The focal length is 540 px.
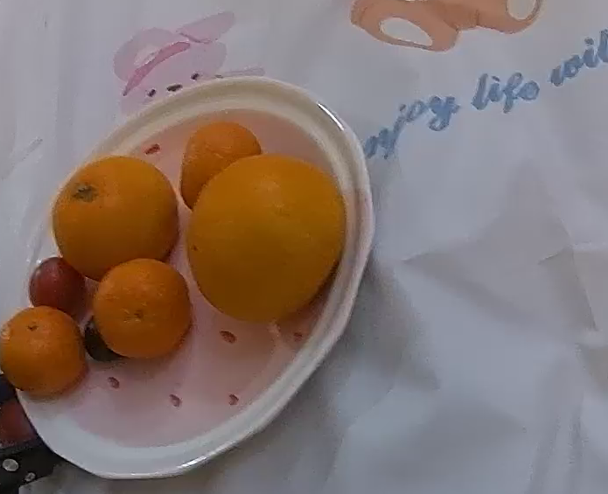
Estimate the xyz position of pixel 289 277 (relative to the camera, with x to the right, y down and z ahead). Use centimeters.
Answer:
(-0.5, 1.0, 18.5)

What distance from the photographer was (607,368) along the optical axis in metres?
0.156

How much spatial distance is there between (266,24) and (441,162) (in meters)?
0.157

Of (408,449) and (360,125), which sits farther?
(360,125)

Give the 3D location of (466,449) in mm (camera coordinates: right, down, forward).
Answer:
(52, 62, 155)

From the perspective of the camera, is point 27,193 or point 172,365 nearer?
point 172,365

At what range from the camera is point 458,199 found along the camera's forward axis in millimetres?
198

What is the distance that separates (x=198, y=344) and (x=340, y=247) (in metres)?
0.083

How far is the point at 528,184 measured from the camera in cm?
19.4

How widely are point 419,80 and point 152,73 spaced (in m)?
0.181

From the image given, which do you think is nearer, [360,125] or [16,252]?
[360,125]

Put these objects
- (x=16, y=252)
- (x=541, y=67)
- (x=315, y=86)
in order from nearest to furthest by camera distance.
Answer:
(x=541, y=67), (x=315, y=86), (x=16, y=252)

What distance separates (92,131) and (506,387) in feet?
0.946

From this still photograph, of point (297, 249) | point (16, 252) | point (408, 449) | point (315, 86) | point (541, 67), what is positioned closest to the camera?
point (408, 449)

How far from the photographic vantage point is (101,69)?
1.183 ft

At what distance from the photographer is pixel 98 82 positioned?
35.3 cm

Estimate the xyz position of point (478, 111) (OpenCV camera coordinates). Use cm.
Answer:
(7.3, -6.0, 21.8)

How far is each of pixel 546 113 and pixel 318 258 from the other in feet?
0.377

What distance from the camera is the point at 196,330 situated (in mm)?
237

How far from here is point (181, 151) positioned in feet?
0.924

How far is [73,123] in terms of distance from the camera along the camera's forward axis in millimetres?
338

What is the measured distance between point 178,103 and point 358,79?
9.7 cm

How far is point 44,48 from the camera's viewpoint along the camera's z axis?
1.350ft
